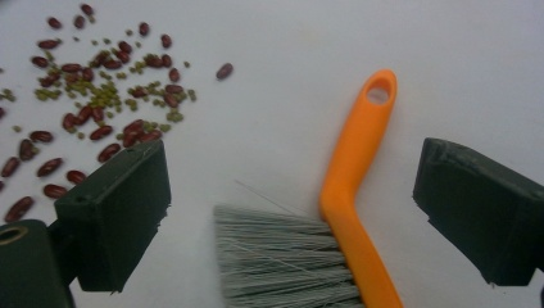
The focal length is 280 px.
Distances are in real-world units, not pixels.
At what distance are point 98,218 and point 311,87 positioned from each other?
174 mm

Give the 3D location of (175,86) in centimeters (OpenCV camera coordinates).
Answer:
(-7.3, -5.1, 21.0)

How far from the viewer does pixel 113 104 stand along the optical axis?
0.208 m

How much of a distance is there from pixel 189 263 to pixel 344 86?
15.8 centimetres

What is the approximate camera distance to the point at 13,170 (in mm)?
184

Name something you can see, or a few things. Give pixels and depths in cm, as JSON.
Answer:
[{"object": "brush", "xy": [358, 167], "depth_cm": 16.0}]

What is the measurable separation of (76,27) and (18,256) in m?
0.277

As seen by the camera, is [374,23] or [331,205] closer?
[331,205]

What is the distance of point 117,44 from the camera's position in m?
0.242

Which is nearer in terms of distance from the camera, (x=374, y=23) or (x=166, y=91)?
(x=166, y=91)

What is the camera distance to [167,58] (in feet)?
0.746

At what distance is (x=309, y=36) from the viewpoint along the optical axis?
0.236m

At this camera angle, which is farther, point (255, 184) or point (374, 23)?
point (374, 23)

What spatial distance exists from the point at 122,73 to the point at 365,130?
189 mm

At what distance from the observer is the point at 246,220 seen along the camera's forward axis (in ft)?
0.501

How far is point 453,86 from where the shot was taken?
202 mm

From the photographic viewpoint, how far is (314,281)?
0.429ft

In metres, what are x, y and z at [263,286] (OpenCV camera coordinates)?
(-0.004, 0.063, 0.132)
